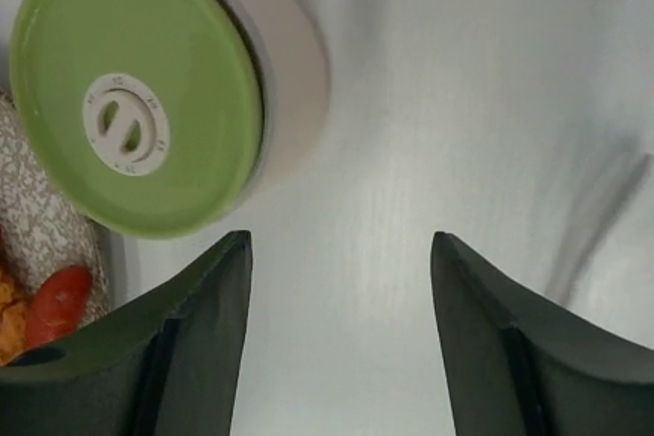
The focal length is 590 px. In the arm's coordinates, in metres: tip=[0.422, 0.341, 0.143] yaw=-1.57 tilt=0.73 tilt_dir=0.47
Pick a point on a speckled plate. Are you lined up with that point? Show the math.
Speckled plate: at (48, 238)
Spot straight below the gripper: (452, 152)
Offset right in the picture ≈ -0.247 m
Offset up in the picture ≈ -0.070 m
Picture right, in the arm's axes = (cos(yaw), sin(yaw)) = (cos(-1.57), sin(-1.57)) = (0.001, -1.000)
Picture up, in the arm's axes = (-sin(yaw), cos(yaw)) = (1.000, 0.001)
Move = offset right · picture right + offset up · picture up = -0.247 · (0.001, -1.000) + (-0.070) · (1.000, 0.001) = (-0.070, 0.247) m
Target = tip + move = (0.422, 0.341) + (-0.070, 0.247) = (0.352, 0.588) m
Length of the move = √((-0.070)² + 0.247²) = 0.257 m
Lined up (within 0.02 m)? 0.257 ≥ 0.02, so no
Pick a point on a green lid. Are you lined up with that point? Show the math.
Green lid: at (136, 84)
Spot straight below the gripper: (452, 152)
Offset right in the picture ≈ -0.108 m
Offset up in the picture ≈ 0.033 m
Picture right, in the arm's axes = (cos(yaw), sin(yaw)) = (cos(-1.57), sin(-1.57)) = (0.001, -1.000)
Picture up, in the arm's axes = (-sin(yaw), cos(yaw)) = (1.000, 0.001)
Move = offset right · picture right + offset up · picture up = -0.108 · (0.001, -1.000) + 0.033 · (1.000, 0.001) = (0.033, 0.108) m
Target = tip + move = (0.422, 0.341) + (0.033, 0.108) = (0.455, 0.449) m
Length of the move = √(0.033² + 0.108²) = 0.113 m
Lined up (within 0.02 m)? 0.113 ≥ 0.02, so no
